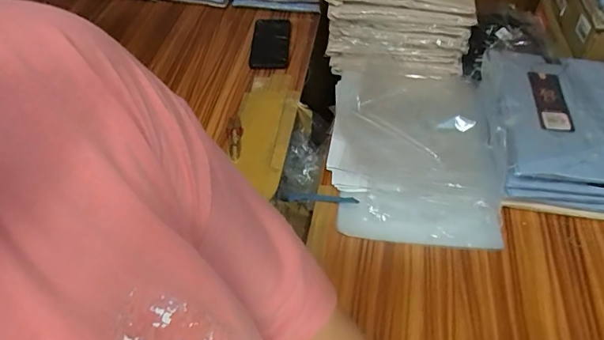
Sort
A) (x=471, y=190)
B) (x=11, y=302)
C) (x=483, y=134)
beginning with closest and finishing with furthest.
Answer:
(x=11, y=302), (x=471, y=190), (x=483, y=134)

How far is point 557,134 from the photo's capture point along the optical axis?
2.027 feet

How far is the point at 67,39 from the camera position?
7.90 inches

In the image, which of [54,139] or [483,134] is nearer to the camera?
[54,139]

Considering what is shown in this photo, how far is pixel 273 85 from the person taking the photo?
88.5 centimetres

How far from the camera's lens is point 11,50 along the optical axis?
18.6 centimetres

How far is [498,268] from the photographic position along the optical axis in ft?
1.985

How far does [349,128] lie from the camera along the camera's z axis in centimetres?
72.7

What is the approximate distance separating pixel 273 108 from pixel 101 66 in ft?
2.069

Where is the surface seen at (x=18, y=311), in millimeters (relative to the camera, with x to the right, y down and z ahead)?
(-109, 54, 171)

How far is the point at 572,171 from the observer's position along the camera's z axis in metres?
0.583

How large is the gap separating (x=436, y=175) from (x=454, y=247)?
0.104 metres

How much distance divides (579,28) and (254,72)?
612mm

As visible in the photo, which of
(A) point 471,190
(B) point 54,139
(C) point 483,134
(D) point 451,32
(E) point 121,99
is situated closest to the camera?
(B) point 54,139

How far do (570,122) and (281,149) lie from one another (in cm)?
43.5

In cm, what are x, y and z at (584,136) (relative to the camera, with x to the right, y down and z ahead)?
(39.3, -4.7, 61.6)

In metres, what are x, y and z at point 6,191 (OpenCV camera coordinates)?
(-0.117, 0.009, 0.175)

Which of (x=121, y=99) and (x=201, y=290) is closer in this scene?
(x=121, y=99)

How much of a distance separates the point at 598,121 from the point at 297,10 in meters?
0.685

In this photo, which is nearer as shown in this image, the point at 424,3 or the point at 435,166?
the point at 435,166

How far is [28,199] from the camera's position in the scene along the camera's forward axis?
180mm

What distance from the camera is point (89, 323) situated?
18.7 cm

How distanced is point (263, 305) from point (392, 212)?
34.3 centimetres
